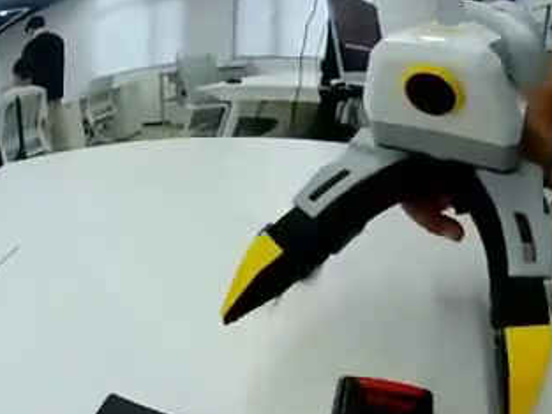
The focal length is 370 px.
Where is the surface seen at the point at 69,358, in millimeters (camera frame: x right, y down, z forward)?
(-146, 92, 214)

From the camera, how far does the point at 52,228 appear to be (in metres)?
0.412

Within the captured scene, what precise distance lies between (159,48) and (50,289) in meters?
4.078

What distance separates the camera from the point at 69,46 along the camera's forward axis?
12.689 feet

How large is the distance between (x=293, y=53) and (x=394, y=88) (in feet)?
12.244

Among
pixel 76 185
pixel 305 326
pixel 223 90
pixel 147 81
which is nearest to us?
pixel 305 326

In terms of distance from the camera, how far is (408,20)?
294.1 centimetres

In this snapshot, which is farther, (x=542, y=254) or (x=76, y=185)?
(x=76, y=185)

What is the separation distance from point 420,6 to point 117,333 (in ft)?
11.635

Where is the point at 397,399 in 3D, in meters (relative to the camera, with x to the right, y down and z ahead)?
(0.055, 0.086, 0.146)

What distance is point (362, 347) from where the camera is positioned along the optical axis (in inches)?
8.43

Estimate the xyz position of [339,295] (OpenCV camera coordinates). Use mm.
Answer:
(47, 64, 265)

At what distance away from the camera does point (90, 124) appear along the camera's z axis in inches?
132.44

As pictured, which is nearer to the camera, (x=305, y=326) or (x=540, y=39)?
(x=540, y=39)

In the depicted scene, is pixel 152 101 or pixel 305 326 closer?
pixel 305 326

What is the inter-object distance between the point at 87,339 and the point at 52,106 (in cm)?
308.0

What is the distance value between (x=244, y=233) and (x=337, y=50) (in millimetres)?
526

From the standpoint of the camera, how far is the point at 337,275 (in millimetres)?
287

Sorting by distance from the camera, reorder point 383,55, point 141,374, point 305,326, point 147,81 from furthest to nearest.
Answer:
point 147,81 → point 305,326 → point 141,374 → point 383,55

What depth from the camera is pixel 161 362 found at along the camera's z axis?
0.210 meters

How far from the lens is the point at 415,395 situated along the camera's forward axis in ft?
0.479

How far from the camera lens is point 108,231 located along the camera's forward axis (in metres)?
0.383

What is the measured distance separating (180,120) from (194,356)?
3985mm
